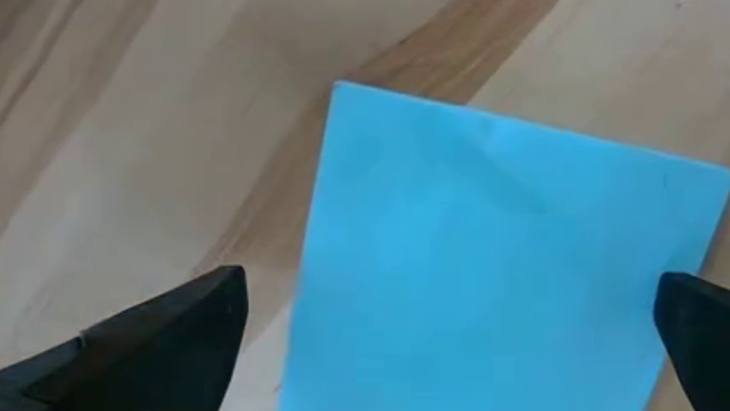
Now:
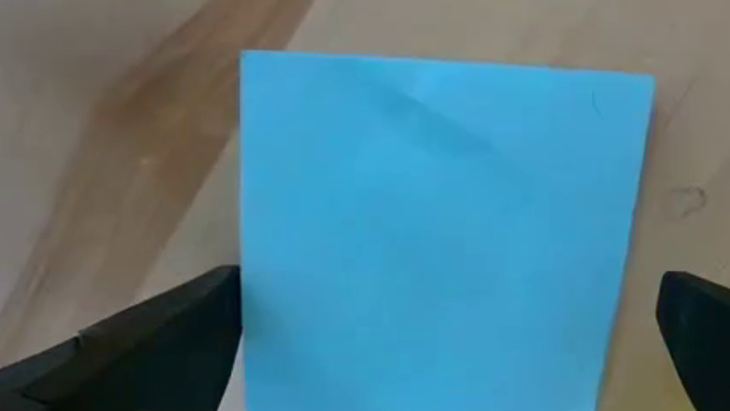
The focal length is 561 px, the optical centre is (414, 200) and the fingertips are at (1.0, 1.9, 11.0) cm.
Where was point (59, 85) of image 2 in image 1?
[288, 76]
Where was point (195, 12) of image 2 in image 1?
[419, 28]
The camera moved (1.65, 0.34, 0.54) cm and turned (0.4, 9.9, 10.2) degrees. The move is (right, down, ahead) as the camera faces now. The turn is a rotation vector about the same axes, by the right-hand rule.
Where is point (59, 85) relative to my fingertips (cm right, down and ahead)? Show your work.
Same point in image 1: (288, 76)
Lens distortion: small
Corrected for the turn = (288, 76) rotated by (-0.4, -9.9, -10.2) degrees = (160, 107)
Shift in x = 160 - 59 = 101 px
Pixels from centre = 160 - 414 = -254 px
Depth = (focal length · move right - pixels from centre · move ahead) / shift = (561 · 1.65 - (-254) · 0.54) / 101 = (925.65 - (-137.16)) / 101 = 1062.81 / 101 = 10.5 cm
Right of the camera = (x - centre x) · depth / focal length = (59 - 414) · 10.5 / 561 = -6.6 cm
Down from the camera = (y - centre y) · depth / focal length = (85 - 200) · 10.5 / 561 = -2.2 cm
From the fingertips = (right, down, depth) - fingertips = (-6.6, -2.2, 10.5) - (1.0, 1.9, 11.0) = (-7.6, -4.1, -0.5) cm
Between the fingers? no
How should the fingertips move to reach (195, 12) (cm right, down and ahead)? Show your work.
Same point in image 1: (419, 28)
Lens distortion: small
Corrected for the turn = (419, 28) rotated by (-0.4, -9.9, -10.2) degrees = (291, 40)
Shift in x = 291 - 195 = 96 px
Pixels from centre = 291 - 414 = -123 px
Depth = (focal length · move right - pixels from centre · move ahead) / shift = (561 · 1.65 - (-123) · 0.54) / 96 = (925.65 - (-66.42)) / 96 = 992.07 / 96 = 10.3 cm
Right of the camera = (x - centre x) · depth / focal length = (195 - 414) · 10.3 / 561 = -4.0 cm
Down from the camera = (y - centre y) · depth / focal length = (12 - 200) · 10.3 / 561 = -3.5 cm
From the fingertips = (right, down, depth) - fingertips = (-4.0, -3.5, 10.3) - (1.0, 1.9, 11.0) = (-5.0, -5.4, -0.7) cm
Between the fingers? no
